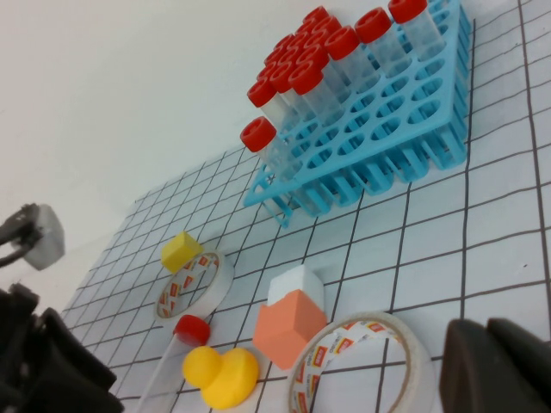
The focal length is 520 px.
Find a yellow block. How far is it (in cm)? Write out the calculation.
Position in the image: (181, 250)
Edges: (162, 265), (195, 239)
Size in the image = √((195 − 162)² + (265 − 239)²) = 42 px
Real size ≈ 4.5 cm
Distance from the camera = focal length × real size ÷ size in the image = 520 × 4.5 ÷ 42 = 55.7 cm
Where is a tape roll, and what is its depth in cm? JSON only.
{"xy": [362, 362], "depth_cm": 32.3}
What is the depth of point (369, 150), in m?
0.394
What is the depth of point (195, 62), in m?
0.712
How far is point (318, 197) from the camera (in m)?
0.456
